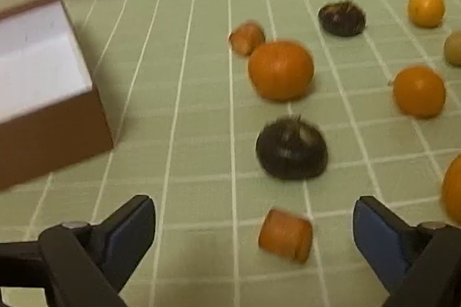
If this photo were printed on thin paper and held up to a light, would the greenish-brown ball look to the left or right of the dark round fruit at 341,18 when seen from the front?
right

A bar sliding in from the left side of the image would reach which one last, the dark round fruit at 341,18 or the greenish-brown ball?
the greenish-brown ball

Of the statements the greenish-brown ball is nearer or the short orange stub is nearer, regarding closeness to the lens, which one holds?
the short orange stub is nearer

